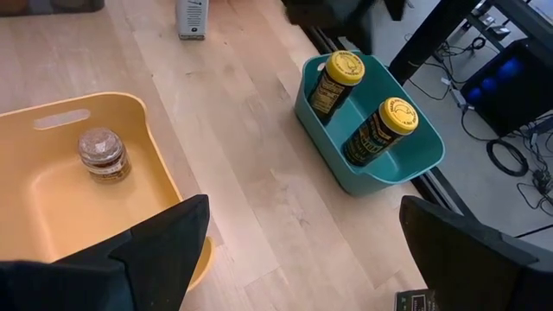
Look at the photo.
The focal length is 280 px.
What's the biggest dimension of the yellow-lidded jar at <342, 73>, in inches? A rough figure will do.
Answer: 4
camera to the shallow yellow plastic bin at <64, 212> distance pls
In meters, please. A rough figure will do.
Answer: 0.28
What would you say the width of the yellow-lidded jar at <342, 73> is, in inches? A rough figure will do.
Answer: 2
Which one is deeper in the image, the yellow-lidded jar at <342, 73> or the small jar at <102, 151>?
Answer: yellow-lidded jar
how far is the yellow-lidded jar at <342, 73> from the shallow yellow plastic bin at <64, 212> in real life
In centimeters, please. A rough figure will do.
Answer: 34
